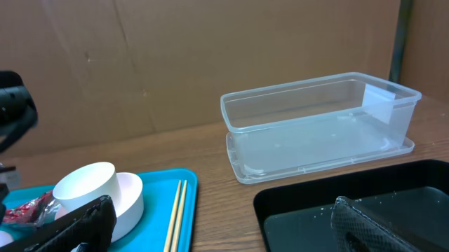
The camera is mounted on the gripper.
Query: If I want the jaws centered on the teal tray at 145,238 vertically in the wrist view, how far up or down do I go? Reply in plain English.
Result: On the wrist cam picture, the teal tray at 145,238 is away from where the fingers aim, vertically, by 0.203 metres down.
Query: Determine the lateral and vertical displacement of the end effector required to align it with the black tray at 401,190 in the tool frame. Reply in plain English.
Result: In the end effector's frame, pointing the fingers straight at the black tray at 401,190 calls for a shift of 0.254 metres right and 0.147 metres down.
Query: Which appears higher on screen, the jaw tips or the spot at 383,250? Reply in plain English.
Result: The jaw tips are higher in the 2D image.
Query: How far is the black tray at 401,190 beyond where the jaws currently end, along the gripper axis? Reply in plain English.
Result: The along-axis distance from the fingertips to the black tray at 401,190 works out to 0.184 metres.
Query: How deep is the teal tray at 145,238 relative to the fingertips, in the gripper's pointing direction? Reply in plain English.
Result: In the pointing direction, the distance still to close between the jaws and the teal tray at 145,238 is 0.148 metres.
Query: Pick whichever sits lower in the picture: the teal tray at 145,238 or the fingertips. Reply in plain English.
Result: In the picture, the teal tray at 145,238 appears lower than the fingertips.
